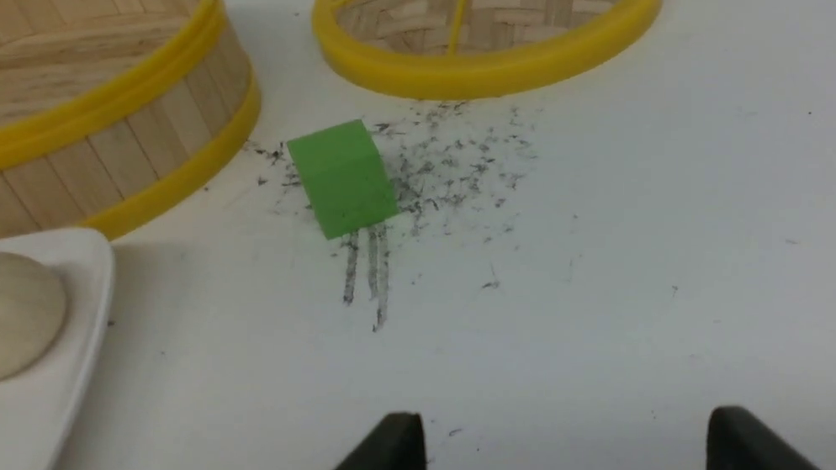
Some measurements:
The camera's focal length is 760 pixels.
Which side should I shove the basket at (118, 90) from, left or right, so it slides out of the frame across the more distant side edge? Left.
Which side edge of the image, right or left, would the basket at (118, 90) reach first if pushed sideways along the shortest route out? Left.
